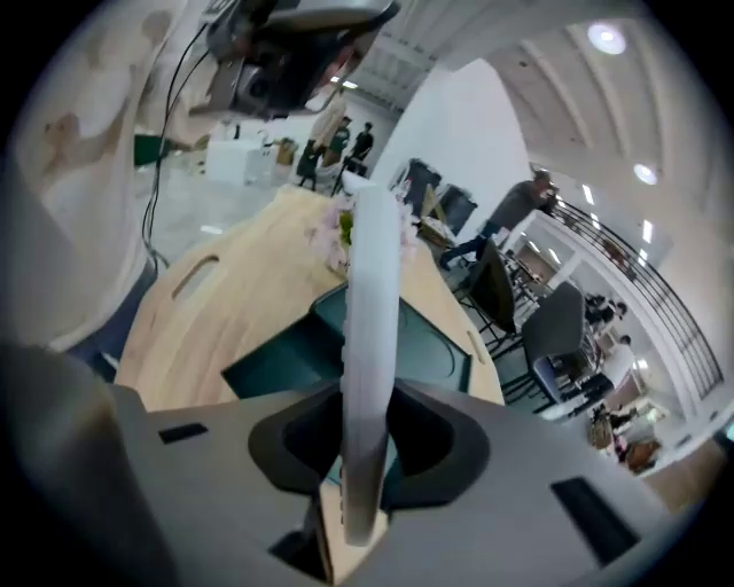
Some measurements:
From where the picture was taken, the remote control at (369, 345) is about 0.077m away.
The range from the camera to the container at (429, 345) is 0.249m.
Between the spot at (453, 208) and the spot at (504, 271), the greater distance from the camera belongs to the spot at (453, 208).
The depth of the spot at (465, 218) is 2.614m.
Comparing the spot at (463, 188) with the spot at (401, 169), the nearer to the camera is the spot at (401, 169).
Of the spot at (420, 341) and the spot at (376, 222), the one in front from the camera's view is the spot at (376, 222).
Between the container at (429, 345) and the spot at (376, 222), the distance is 0.221m.
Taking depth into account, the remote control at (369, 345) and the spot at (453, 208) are 3.020m apart.
